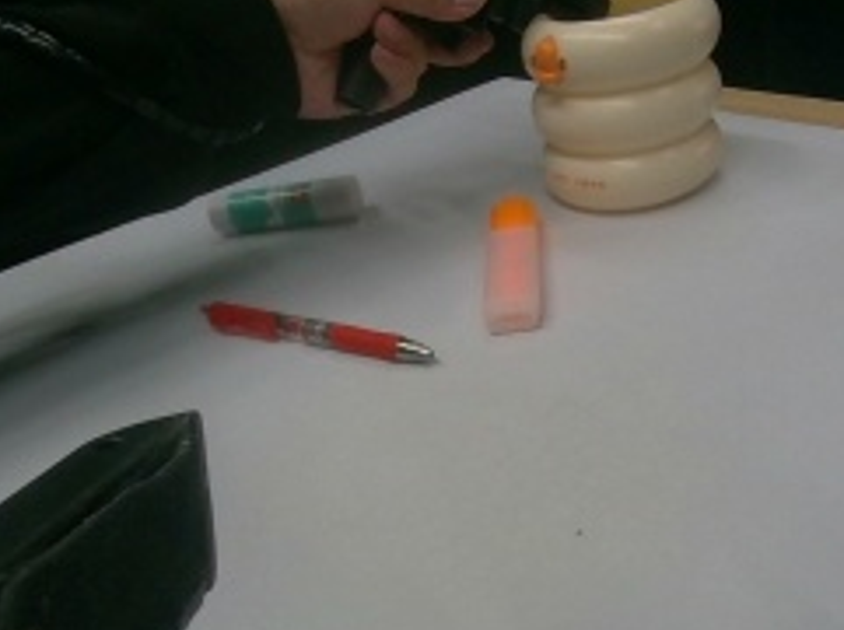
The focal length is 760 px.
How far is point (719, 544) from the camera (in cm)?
22.5
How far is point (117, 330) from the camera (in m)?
0.41
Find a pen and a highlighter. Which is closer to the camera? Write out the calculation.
Pen: pixel (250, 320), depth ≈ 37.5 cm
Highlighter: pixel (316, 201), depth ≈ 47.4 cm
Comparison: 37.5 < 47.4
Closer: pen
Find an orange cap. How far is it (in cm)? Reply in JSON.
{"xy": [513, 215], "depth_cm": 40.2}
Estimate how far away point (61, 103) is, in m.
0.32
